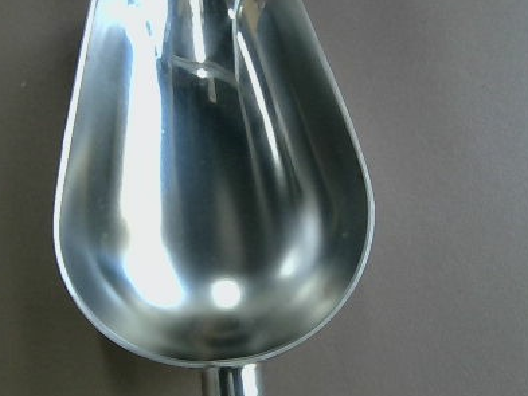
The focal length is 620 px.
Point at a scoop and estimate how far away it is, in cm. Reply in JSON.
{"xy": [214, 203], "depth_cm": 20.8}
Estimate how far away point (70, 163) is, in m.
0.197
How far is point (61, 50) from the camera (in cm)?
23.9
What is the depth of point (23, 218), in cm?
23.2
